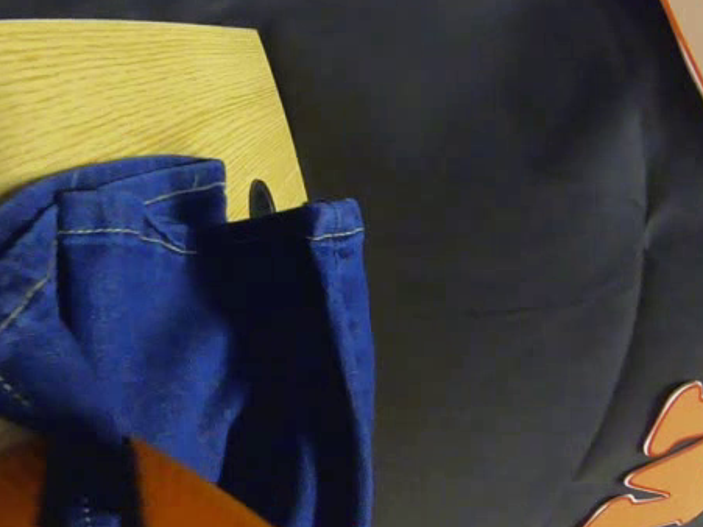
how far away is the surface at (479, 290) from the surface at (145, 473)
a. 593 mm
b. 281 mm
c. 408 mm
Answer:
c
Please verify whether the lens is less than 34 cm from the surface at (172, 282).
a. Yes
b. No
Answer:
a
